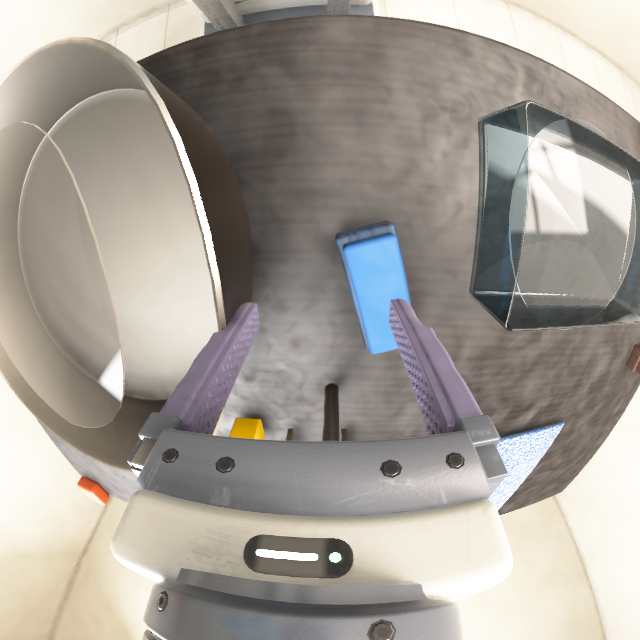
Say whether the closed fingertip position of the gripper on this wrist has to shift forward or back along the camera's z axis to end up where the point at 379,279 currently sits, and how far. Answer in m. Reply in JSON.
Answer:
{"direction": "forward", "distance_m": 0.036}

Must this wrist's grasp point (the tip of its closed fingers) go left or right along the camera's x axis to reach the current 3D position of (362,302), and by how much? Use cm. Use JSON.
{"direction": "right", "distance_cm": 3.1}

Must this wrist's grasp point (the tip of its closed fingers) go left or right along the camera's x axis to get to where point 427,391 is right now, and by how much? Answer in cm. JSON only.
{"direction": "right", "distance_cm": 3.8}

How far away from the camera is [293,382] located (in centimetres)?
30.6

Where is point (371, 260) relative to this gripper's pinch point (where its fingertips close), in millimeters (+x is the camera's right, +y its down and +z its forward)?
(36, -40, 29)

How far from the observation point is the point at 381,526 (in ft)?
0.130

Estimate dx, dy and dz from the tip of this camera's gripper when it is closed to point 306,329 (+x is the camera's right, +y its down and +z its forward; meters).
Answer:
(-0.016, 0.014, 0.106)

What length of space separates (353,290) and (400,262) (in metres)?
0.048

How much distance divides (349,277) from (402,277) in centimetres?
4.4

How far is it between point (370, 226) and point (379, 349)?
0.339ft

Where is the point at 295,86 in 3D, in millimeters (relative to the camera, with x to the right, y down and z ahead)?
(-21, -197, 172)

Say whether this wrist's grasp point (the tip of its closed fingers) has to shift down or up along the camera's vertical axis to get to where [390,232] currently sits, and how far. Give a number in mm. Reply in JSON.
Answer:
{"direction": "up", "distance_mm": 63}

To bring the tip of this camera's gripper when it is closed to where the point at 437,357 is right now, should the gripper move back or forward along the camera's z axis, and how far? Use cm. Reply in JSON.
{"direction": "back", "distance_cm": 6.4}

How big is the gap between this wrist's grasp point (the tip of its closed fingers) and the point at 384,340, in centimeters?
8.2

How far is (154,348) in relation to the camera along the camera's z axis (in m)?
0.289

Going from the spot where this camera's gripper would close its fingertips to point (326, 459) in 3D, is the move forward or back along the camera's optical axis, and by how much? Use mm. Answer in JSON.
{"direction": "back", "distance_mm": 113}

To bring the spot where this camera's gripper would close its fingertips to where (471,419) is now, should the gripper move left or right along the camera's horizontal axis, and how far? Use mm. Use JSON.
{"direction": "right", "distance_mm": 44}

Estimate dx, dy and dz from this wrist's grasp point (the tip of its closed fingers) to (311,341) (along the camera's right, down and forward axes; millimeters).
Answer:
(-11, 26, 112)

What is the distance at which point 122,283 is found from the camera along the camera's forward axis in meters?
0.252

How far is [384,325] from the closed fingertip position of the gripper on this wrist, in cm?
7.4
